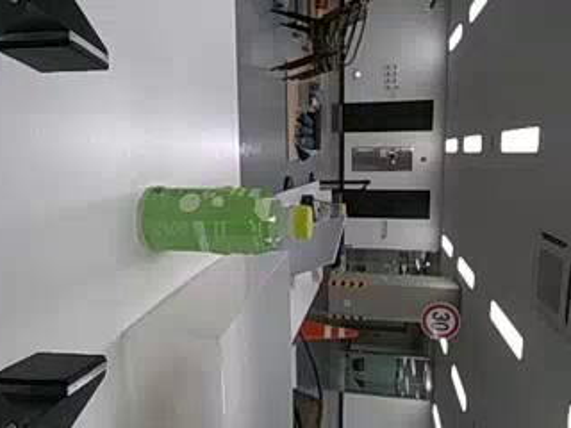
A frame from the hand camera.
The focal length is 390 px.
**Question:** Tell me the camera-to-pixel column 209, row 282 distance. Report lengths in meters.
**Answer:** 0.443 meters.

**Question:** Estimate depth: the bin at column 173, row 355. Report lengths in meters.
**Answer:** 0.330 meters.

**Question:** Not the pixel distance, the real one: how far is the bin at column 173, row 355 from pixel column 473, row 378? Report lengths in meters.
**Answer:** 7.921 meters.

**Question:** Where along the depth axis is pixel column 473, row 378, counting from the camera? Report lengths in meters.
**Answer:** 6.839 meters.

